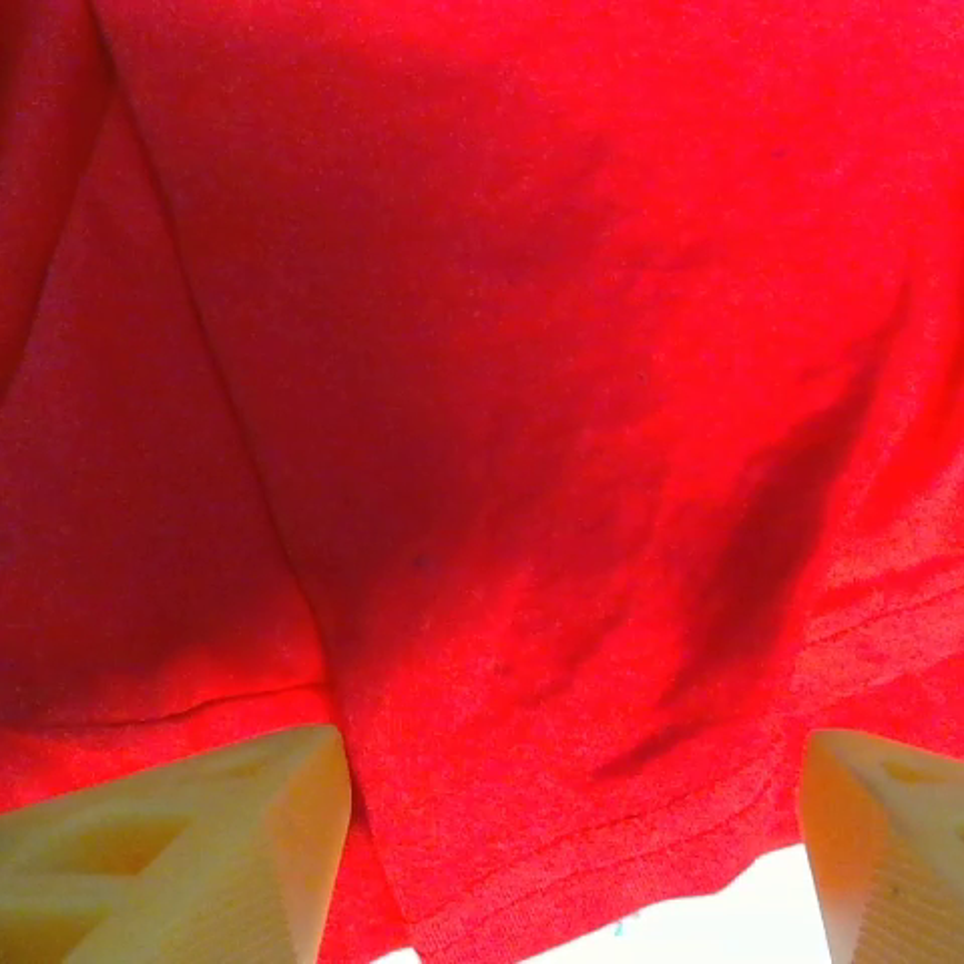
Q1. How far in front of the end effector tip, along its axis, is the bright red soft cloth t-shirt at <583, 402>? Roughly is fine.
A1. Around 6 cm to go.

